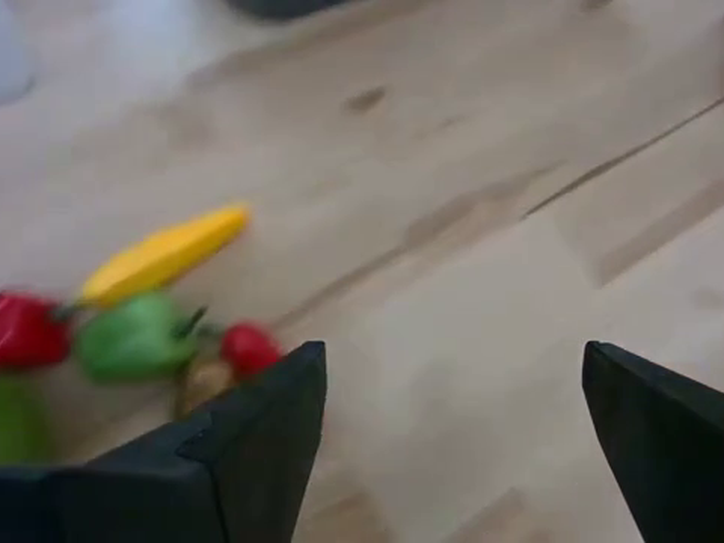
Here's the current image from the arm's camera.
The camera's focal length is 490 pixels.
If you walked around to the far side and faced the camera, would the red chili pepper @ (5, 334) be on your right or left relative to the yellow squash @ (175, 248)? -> right
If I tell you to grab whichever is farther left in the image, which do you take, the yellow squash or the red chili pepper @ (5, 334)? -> the red chili pepper
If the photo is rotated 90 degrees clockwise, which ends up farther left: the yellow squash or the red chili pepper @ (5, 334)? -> the red chili pepper
